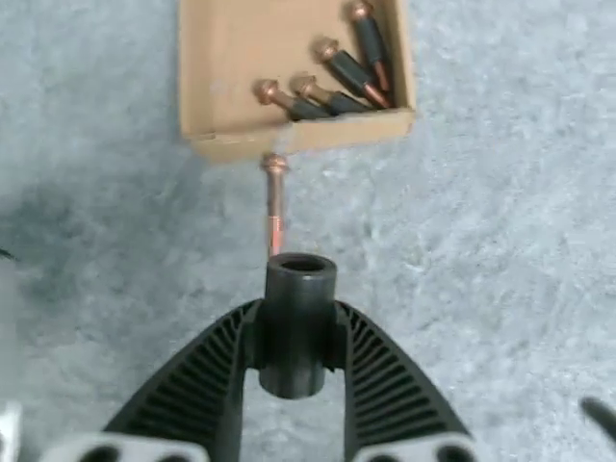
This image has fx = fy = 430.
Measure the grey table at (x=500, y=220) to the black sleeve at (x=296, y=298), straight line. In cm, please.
23.5 centimetres
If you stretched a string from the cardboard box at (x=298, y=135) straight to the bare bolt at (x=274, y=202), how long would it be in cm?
5.1 centimetres
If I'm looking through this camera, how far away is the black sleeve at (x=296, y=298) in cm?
10.8 centimetres
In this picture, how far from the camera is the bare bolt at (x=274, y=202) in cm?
31.1 centimetres
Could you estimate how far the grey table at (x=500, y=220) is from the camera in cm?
30.1 centimetres
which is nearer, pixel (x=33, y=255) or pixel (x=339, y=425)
pixel (x=339, y=425)
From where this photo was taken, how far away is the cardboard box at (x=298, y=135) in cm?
29.2 centimetres
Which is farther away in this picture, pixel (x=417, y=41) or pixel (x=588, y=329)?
pixel (x=417, y=41)
